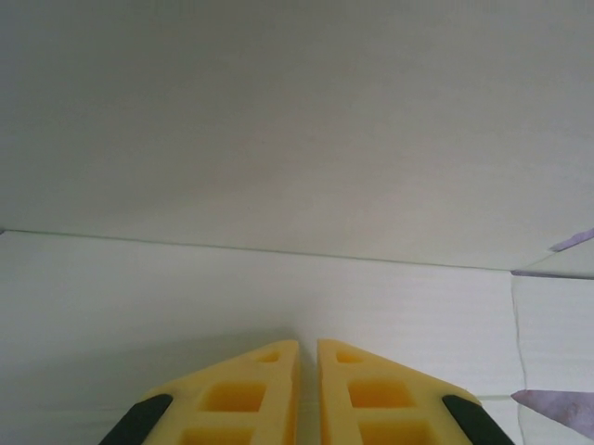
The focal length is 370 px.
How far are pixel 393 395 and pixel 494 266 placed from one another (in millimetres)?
76

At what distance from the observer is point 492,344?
11.7 cm

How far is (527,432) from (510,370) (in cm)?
1.8

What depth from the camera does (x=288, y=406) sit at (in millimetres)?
62

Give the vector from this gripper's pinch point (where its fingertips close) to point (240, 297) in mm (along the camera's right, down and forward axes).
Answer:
(-18, -15, 5)

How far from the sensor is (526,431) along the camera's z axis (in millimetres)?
111

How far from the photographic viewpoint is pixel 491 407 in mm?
110

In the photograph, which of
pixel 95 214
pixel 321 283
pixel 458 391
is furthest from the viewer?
pixel 321 283

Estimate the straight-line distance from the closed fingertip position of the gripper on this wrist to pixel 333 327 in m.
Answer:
0.01

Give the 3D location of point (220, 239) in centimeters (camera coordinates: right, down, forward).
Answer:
(-2.2, 0.4, 9.7)

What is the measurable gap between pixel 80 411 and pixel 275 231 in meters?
0.06

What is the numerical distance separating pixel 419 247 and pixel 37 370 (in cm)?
10.1

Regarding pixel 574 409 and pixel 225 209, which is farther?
pixel 574 409

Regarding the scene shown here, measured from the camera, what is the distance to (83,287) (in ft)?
0.29

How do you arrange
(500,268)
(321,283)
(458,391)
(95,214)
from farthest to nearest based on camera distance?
(500,268), (321,283), (95,214), (458,391)

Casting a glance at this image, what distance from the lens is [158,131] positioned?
0.205 ft

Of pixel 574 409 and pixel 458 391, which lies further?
pixel 574 409

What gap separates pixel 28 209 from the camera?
8.1cm

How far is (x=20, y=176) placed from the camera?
71mm

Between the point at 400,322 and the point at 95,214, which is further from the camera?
the point at 400,322

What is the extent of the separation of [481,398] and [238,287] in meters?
0.08

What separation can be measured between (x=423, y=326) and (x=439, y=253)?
23mm

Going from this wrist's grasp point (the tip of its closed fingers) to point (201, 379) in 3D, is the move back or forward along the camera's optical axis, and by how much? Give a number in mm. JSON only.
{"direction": "back", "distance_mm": 24}

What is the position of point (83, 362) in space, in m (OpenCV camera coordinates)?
(-0.050, 0.032, 0.082)

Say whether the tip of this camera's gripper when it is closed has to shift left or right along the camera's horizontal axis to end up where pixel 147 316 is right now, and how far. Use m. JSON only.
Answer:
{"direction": "left", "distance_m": 0.039}

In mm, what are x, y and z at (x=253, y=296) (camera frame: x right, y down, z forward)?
(-13, 20, 99)

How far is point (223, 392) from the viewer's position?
0.230 ft
